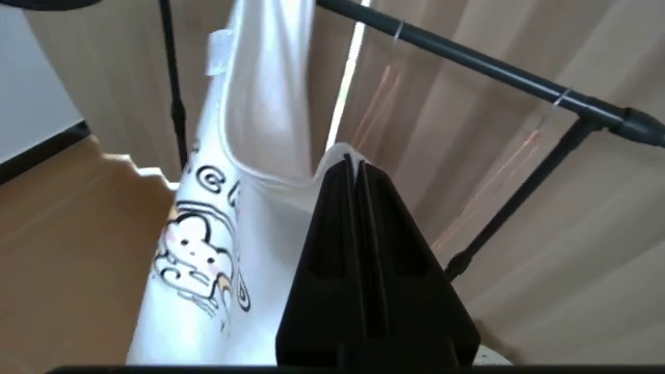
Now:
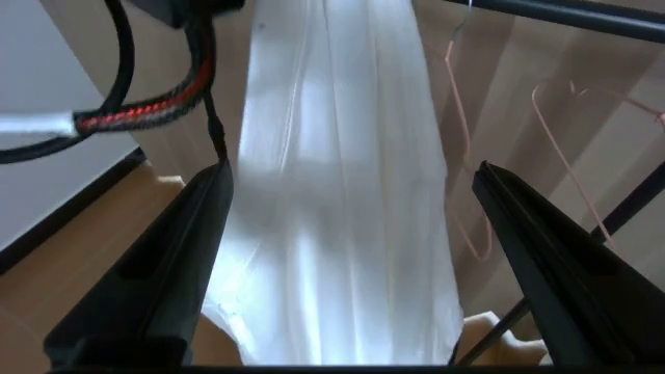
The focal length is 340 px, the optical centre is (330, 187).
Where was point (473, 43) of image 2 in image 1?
[413, 71]
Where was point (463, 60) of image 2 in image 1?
[405, 84]
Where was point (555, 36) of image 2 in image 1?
[475, 76]
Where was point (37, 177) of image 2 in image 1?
out of view
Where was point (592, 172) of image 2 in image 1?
[496, 189]
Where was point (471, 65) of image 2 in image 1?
[410, 89]
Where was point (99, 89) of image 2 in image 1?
[48, 55]
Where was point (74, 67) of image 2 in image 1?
[21, 26]
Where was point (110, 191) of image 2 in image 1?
[46, 163]
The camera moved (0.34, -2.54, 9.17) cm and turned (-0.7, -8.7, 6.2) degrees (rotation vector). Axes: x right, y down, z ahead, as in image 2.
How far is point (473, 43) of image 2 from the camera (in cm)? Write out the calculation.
Match in image 1: (413, 71)
Lens distortion: small
Without the rotation = (413, 71) rotated by (0.7, 8.7, -6.2) degrees = (456, 49)
Parallax in x = 456 - 473 = -17 px
Pixels from centre = 456 - 330 = 126 px
Depth = (focal length × move right - pixels from centre × move ahead) / parallax = (340 × 0.34 - 126 × 9.17) / (-17) = (115.6 - 1155.42) / (-17) = -1039.82 / (-17) = 61.2 cm
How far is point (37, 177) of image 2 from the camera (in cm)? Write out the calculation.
Match in image 1: out of view, so can't triangulate
Depth by eye ≈ 144.5 cm
